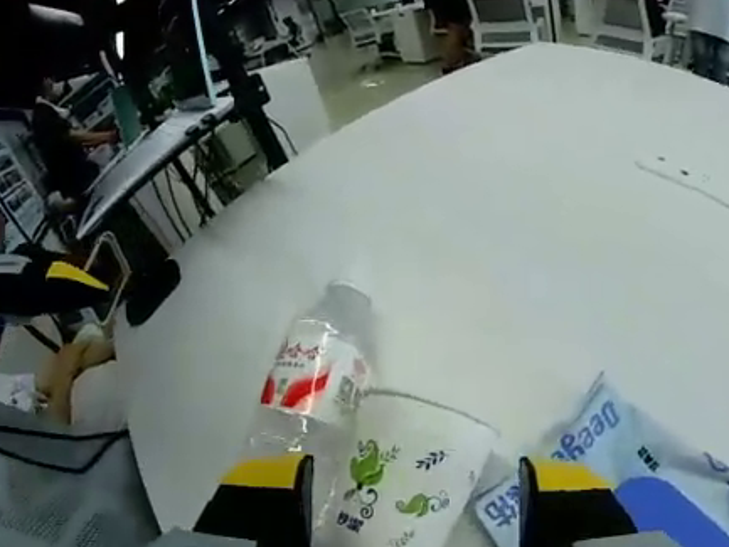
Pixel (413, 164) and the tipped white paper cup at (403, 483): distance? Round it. ~0.37 metres
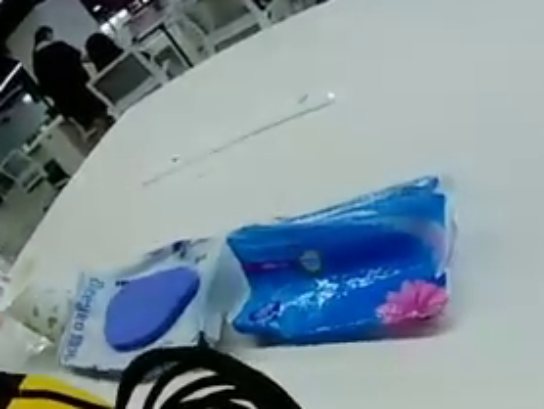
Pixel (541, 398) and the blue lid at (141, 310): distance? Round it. ~0.29 metres
